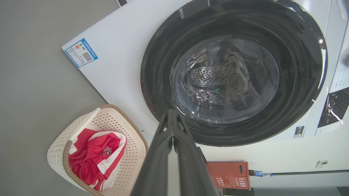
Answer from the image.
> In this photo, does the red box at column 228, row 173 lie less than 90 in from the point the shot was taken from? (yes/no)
yes
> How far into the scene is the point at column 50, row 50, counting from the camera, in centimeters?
43.7 cm
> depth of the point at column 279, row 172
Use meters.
1.791 m
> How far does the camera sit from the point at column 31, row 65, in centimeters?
38.2 cm
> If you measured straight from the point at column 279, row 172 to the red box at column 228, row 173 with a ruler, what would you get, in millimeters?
706 mm
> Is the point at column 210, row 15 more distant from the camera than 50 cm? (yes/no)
no
